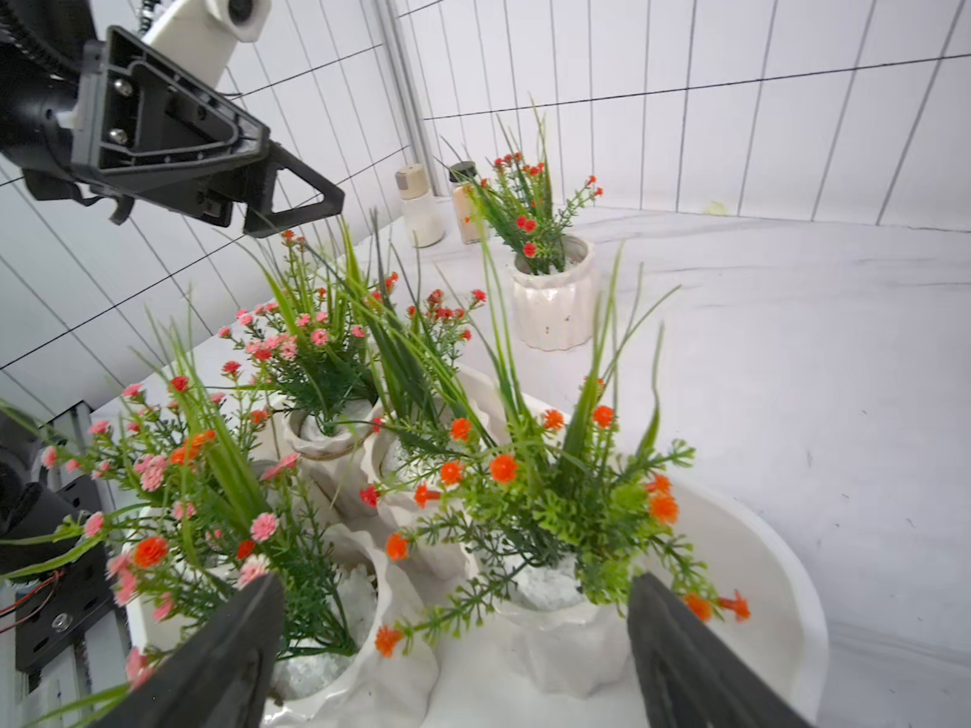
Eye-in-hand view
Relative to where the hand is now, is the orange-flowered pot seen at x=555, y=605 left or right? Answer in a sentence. Relative to the end effector, the orange-flowered pot seen at x=555, y=605 falls on the right.
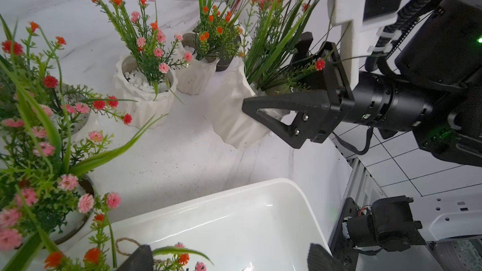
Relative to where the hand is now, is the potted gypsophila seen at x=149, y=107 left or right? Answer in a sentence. Relative to the end effector, the potted gypsophila seen at x=149, y=107 falls on the left.
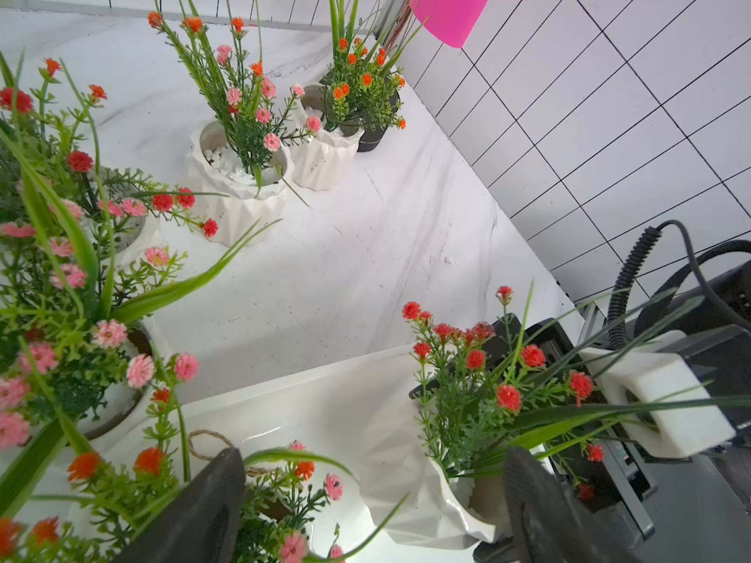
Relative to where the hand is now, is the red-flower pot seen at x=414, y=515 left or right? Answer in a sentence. Relative to the end effector, the red-flower pot seen at x=414, y=515 falls on the right.
